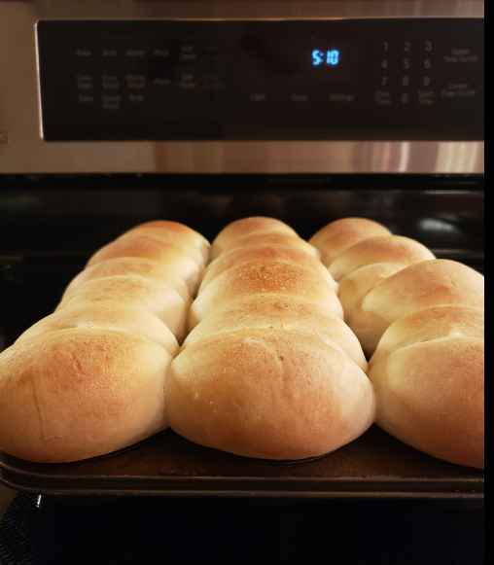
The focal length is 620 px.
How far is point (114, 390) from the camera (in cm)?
29.7
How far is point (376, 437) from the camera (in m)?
0.306
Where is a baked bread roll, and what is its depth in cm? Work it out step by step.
Position in the image: (267, 394)
Edge pixels: (164, 386), (374, 404)
Span in the image = sqrt((374 - 164)^2 + (404 - 386)^2) = 211 px
Physical span: about 9.9 cm
Depth = focal length * physical span / span in the image = 620 * 9.9 / 211 = 29.1 cm
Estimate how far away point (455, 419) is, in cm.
28.5
